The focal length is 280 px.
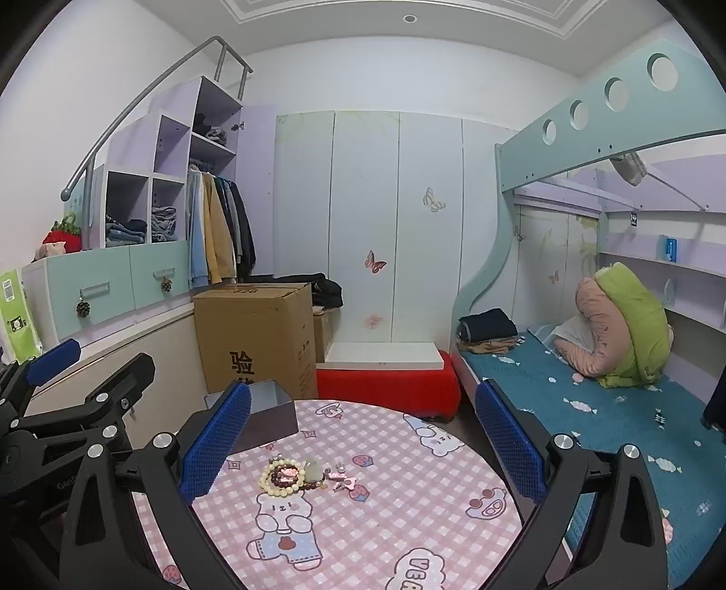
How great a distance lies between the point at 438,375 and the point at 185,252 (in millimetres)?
1381

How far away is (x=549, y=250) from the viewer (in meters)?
1.554

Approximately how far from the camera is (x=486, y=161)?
1472mm

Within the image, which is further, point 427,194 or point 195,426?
point 427,194

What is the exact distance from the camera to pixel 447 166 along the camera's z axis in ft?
4.929

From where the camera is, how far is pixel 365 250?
64.62 inches

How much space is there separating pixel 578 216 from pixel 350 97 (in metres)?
1.735

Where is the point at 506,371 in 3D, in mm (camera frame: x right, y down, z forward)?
(687, 325, 1207)

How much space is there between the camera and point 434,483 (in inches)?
12.84

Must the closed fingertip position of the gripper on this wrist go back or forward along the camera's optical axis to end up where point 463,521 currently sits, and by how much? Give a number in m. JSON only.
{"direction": "forward", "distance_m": 0.123}

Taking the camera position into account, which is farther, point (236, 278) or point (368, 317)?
point (368, 317)

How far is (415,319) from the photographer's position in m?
1.716

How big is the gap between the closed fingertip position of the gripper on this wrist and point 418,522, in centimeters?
27.2

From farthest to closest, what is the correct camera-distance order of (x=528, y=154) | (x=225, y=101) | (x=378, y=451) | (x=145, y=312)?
(x=225, y=101)
(x=528, y=154)
(x=145, y=312)
(x=378, y=451)

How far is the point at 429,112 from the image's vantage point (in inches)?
56.38

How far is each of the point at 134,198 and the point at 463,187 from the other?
172.5cm

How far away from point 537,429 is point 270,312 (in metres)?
0.992

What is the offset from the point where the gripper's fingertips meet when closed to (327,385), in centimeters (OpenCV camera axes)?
(-19.2, 38.6, 129.2)

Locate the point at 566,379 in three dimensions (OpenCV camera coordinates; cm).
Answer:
(97.4, 36.3, 106.0)

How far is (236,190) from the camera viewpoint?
54.93 inches

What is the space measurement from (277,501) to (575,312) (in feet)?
6.987

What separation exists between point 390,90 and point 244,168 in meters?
1.050

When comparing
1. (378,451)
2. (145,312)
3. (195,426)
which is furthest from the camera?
(145,312)

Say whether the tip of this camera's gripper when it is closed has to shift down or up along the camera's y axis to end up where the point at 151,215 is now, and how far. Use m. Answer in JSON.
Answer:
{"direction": "up", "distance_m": 0.391}

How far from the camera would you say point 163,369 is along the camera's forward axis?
0.826 meters

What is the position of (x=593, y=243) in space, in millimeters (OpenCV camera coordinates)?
(1672, -440, 1509)

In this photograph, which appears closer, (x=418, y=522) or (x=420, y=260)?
(x=418, y=522)
